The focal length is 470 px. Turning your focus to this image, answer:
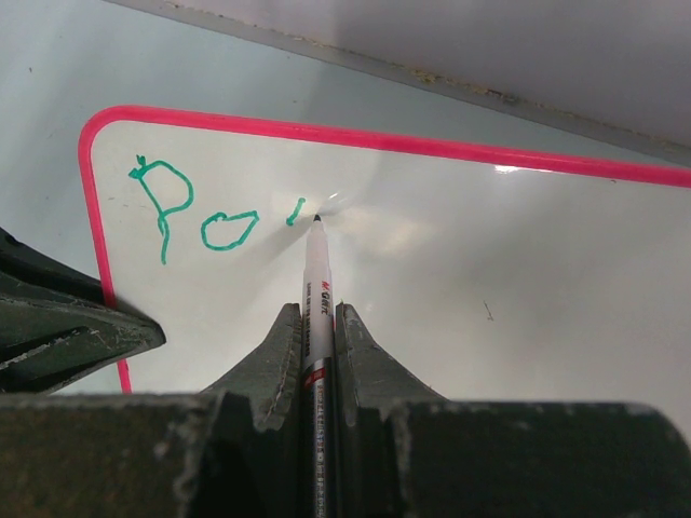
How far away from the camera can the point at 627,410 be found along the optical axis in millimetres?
36

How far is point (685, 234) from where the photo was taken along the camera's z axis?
0.18 metres

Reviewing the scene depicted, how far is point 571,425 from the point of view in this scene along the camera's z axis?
34 millimetres

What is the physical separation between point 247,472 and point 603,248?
19.0cm

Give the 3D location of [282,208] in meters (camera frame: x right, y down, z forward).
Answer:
(-0.027, -0.021, 0.198)

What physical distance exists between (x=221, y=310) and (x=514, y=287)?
13.5cm

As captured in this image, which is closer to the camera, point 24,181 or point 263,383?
point 263,383

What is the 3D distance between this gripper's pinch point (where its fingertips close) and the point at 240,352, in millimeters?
102

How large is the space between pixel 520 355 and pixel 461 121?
0.997ft

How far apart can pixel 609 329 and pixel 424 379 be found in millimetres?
83

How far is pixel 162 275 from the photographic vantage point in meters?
0.22

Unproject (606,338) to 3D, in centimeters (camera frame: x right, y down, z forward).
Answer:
(11.2, 3.4, 20.4)

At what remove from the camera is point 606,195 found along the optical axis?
0.587ft

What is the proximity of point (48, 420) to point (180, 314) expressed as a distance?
0.676ft

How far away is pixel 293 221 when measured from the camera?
20.0 cm

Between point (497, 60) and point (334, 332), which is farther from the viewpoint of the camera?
point (497, 60)

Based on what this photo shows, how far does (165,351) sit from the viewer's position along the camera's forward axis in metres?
0.24

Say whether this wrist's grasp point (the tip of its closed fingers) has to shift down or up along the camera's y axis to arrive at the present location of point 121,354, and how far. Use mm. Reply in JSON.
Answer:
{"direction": "down", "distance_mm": 31}

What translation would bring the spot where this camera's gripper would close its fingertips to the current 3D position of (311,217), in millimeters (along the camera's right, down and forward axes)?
(-7, -36, 49)

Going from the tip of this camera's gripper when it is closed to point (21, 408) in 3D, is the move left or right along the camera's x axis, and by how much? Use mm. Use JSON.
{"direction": "left", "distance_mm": 17}

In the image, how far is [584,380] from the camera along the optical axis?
0.21 meters

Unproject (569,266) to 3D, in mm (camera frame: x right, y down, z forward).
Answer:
(91, 3, 193)

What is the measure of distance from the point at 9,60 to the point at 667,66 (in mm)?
645

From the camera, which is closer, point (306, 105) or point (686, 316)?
point (686, 316)

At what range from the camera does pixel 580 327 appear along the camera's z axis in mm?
204

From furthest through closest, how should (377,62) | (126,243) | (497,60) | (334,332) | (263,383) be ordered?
(377,62), (497,60), (126,243), (334,332), (263,383)

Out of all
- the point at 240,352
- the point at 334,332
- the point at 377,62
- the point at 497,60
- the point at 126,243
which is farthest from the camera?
the point at 377,62
